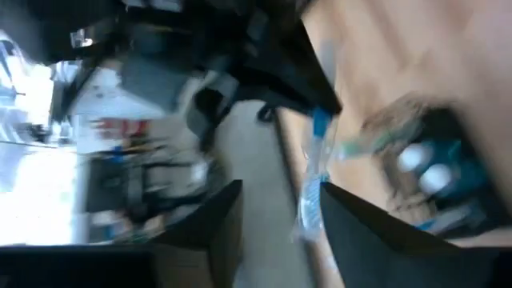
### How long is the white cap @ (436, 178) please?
Best guess, 3.6 cm.

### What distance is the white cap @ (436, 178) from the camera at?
About 26.1 cm.

